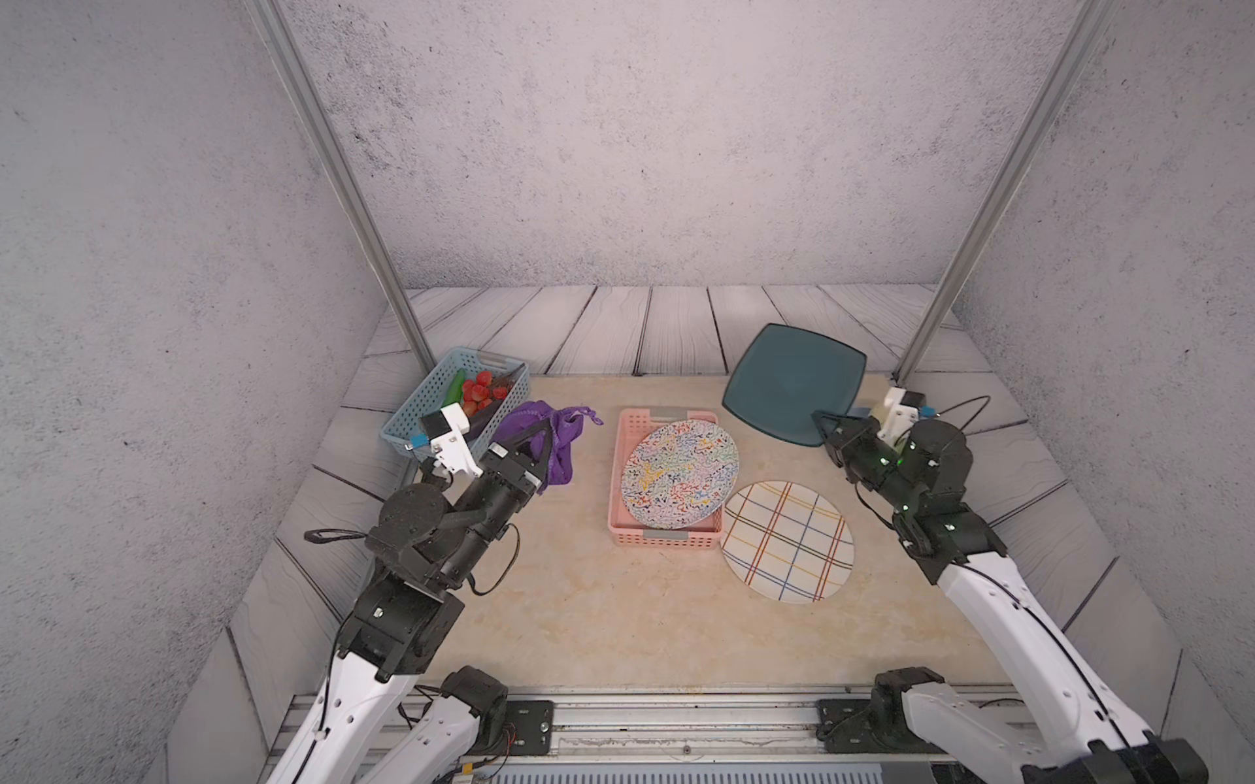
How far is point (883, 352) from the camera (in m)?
1.230
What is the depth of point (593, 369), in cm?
127.7
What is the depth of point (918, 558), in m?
0.550
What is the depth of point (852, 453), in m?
0.662
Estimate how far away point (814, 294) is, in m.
1.098
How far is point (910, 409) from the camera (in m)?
0.670
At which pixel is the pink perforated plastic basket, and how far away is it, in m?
(626, 525), 0.969 m
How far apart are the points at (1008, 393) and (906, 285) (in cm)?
30.9
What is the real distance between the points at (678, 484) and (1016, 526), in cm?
62.4
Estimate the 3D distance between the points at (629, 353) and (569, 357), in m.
0.150
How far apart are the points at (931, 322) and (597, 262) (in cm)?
76.4
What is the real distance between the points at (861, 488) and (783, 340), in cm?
28.0
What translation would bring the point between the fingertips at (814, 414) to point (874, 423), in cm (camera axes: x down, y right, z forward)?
1.1, 4.2, -10.4
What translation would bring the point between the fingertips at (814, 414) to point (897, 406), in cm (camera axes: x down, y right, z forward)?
-1.2, 9.0, -6.8
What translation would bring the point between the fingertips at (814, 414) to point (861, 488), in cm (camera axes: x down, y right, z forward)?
9.9, 3.2, -8.8
